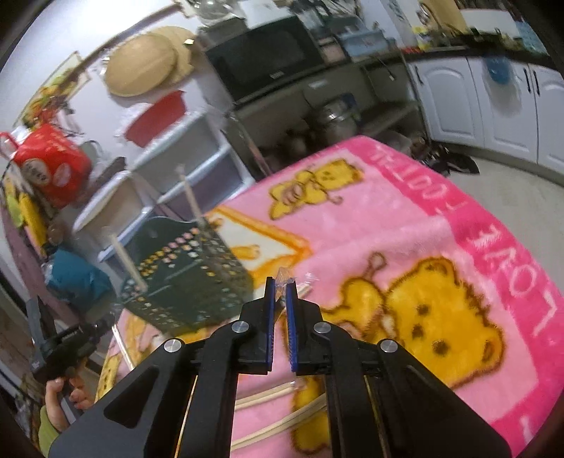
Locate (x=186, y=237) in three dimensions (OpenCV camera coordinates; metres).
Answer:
(-0.128, 0.008, 0.278)

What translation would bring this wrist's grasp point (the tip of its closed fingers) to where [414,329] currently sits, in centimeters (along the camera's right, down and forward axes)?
(12.1, 5.3, 2.5)

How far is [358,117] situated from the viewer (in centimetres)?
97.1

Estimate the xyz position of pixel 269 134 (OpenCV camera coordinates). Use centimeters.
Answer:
(-5.3, -52.1, 108.1)

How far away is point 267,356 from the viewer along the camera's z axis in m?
0.066

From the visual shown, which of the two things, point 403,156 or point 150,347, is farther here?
point 403,156

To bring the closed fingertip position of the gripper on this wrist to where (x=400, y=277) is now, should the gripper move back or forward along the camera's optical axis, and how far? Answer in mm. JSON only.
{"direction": "forward", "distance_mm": 72}

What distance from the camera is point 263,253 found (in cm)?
35.7

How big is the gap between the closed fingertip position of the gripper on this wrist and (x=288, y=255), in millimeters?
193

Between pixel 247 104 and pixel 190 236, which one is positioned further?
pixel 247 104

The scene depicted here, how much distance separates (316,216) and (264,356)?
30.9cm

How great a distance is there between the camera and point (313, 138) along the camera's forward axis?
0.987 metres

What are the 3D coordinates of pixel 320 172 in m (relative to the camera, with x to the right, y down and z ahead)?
(0.094, -0.135, 0.477)

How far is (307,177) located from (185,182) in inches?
12.16

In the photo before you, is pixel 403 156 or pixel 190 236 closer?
pixel 190 236

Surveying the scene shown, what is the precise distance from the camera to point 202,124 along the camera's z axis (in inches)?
25.46

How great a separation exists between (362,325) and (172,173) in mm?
716

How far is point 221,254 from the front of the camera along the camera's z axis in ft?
0.857

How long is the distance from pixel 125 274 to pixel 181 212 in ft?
1.273

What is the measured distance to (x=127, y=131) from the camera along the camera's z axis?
573mm

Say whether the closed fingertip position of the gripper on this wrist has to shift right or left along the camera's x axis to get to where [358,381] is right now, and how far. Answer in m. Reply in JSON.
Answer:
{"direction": "right", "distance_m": 0.021}

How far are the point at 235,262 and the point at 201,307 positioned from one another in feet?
0.258

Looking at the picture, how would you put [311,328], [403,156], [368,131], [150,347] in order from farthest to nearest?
[368,131]
[403,156]
[150,347]
[311,328]

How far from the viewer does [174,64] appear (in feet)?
2.356

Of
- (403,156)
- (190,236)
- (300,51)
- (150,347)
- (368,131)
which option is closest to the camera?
(190,236)

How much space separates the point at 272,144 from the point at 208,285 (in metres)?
1.009

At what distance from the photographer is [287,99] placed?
1.056 m
